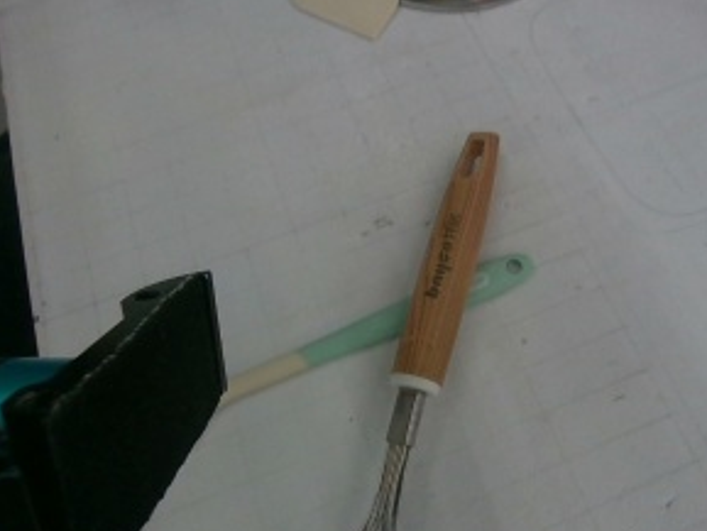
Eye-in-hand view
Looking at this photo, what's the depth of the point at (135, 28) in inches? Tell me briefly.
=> Roughly 12.4 inches.
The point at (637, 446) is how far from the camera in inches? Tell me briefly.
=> It's roughly 7.8 inches from the lens.
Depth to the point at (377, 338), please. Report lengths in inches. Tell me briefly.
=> Close to 8.9 inches.
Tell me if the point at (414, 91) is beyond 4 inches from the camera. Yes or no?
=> yes
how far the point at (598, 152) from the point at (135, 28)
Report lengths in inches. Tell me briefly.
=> I'd say 10.3 inches.
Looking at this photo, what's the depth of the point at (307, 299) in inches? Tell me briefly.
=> I'd estimate 9.5 inches.
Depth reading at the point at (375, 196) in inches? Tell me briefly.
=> Depth: 10.0 inches.
